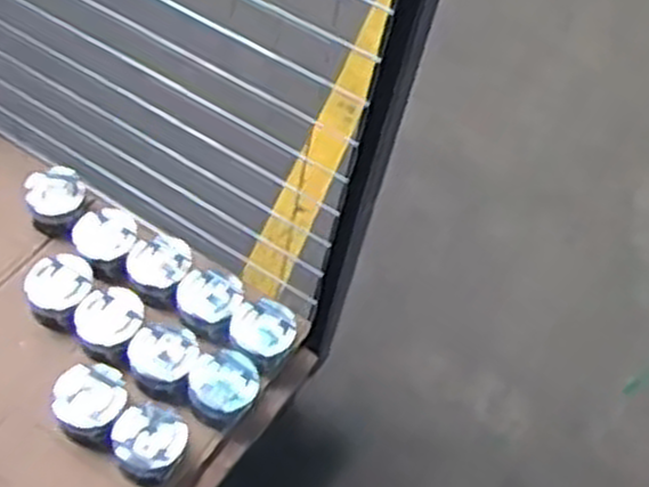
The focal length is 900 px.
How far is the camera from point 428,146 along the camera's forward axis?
164.5 centimetres

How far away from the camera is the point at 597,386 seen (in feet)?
4.899

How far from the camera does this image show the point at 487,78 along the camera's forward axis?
1811 mm

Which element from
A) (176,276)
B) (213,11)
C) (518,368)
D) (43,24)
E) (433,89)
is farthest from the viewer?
(433,89)

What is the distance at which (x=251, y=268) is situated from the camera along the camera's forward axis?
4.972 feet

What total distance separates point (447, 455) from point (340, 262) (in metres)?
0.460

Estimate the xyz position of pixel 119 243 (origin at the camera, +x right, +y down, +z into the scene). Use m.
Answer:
(-0.280, 0.000, 1.218)

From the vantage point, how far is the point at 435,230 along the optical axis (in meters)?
1.590

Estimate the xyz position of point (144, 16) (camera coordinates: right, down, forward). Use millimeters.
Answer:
(-279, -351, 1391)

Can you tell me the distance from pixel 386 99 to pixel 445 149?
0.789 m

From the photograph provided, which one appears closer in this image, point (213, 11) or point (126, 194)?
point (213, 11)

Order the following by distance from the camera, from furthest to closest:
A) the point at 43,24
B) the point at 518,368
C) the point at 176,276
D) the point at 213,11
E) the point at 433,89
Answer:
the point at 433,89 → the point at 518,368 → the point at 43,24 → the point at 176,276 → the point at 213,11

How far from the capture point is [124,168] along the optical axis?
1545 millimetres

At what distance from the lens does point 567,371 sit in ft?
4.937

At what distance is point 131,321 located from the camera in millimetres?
1132

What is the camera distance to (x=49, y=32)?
1339mm

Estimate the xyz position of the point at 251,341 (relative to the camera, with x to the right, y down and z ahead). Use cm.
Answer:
(-9.4, 12.6, 115.4)

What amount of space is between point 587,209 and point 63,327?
3.204ft

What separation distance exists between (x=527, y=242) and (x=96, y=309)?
0.805 m

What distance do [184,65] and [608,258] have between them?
0.806 metres

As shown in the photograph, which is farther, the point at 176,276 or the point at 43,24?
the point at 43,24

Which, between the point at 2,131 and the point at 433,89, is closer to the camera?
the point at 2,131

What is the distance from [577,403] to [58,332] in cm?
83.6
